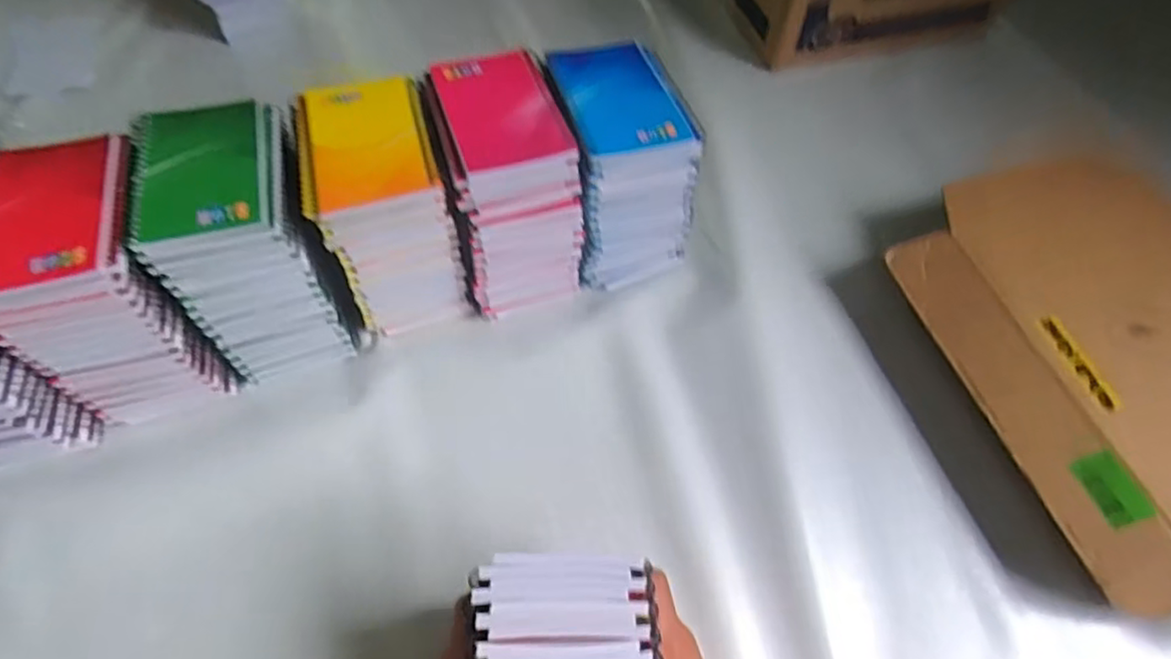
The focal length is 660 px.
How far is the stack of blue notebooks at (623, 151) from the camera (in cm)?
57.7
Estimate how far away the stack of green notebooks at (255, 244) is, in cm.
52.2
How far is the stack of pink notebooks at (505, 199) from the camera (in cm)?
55.4
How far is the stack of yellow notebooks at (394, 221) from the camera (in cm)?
54.0
